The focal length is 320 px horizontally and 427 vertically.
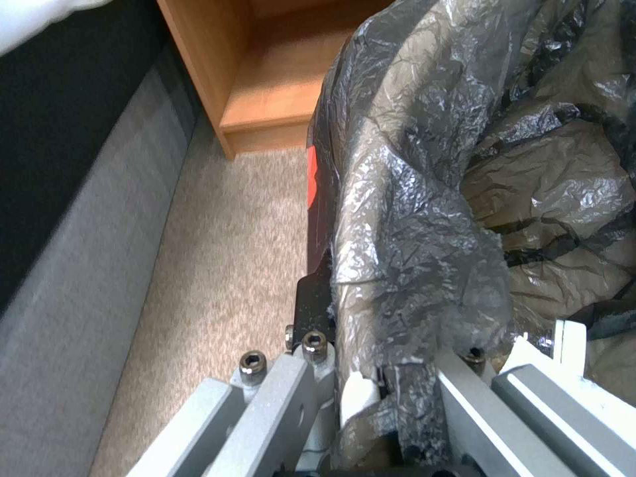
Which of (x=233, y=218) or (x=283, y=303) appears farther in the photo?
(x=233, y=218)

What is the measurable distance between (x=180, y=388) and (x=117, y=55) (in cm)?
37.7

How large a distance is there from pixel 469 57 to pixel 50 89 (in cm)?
45.4

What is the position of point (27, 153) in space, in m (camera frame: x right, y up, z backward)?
(-0.321, 0.073, -0.356)

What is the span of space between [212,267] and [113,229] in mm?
154

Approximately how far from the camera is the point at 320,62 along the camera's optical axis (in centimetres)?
63.4

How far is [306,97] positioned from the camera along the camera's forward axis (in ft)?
1.958

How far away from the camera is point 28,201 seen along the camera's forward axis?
362mm

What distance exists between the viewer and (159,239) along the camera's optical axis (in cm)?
60.1

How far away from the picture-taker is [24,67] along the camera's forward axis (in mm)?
345

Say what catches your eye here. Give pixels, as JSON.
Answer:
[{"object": "crinkly black bag", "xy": [411, 198]}]

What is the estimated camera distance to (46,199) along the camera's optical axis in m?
0.381

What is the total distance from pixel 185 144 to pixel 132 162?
179mm

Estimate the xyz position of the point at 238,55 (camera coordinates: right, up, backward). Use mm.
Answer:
(-167, 295, -685)

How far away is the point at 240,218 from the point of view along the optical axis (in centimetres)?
59.2

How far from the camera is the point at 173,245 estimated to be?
59.9cm

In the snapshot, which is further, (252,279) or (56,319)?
(252,279)

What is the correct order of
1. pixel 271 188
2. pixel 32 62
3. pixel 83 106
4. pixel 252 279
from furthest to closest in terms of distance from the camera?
1. pixel 271 188
2. pixel 252 279
3. pixel 83 106
4. pixel 32 62
